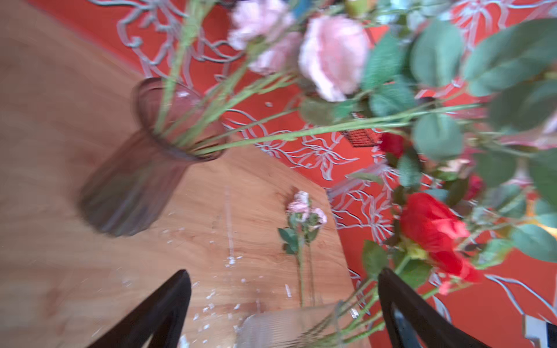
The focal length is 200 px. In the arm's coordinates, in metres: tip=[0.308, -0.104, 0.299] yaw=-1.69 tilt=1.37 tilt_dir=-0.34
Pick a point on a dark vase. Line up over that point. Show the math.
Dark vase: at (126, 192)
Where the gripper would land: (103, 346)
Gap right in the image ≈ -0.070 m (measured in the arm's xy plane; from this camera angle, the point appears right of the landing spot)
Gap up in the image ≈ 0.119 m
Image right, in the arm's axes = (cos(yaw), sin(yaw)) = (cos(-1.69), sin(-1.69)) = (-0.119, -0.993)
Image up, in the arm's axes = (-sin(yaw), cos(yaw)) = (0.993, -0.119)
Move = gap right × image right + gap up × image up = -0.070 × (-0.119, -0.993) + 0.119 × (0.993, -0.119) = (0.126, 0.055) m
Target = tip + move = (0.308, -0.104) + (0.126, 0.055) = (0.434, -0.049) m
Distance to move = √(0.126² + 0.055²) = 0.137 m
Lined up before the move (within 0.02 m)? 0.137 ≥ 0.02, so no
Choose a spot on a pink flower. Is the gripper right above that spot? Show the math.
Pink flower: at (335, 46)
Where the gripper would land: (103, 346)
Gap right in the image ≈ -0.012 m (measured in the arm's xy plane; from this camera angle, the point appears right of the landing spot)
Gap up in the image ≈ 0.145 m
Image right, in the arm's axes = (cos(yaw), sin(yaw)) = (cos(-1.69), sin(-1.69)) = (-0.119, -0.993)
Image up, in the arm's axes = (-sin(yaw), cos(yaw)) = (0.993, -0.119)
Move = gap right × image right + gap up × image up = -0.012 × (-0.119, -0.993) + 0.145 × (0.993, -0.119) = (0.145, -0.005) m
Target = tip + move = (0.308, -0.104) + (0.145, -0.005) = (0.453, -0.109) m
Distance to move = √(0.145² + (-0.005)²) = 0.145 m
Lined up (within 0.02 m)? 0.145 ≥ 0.02, so no
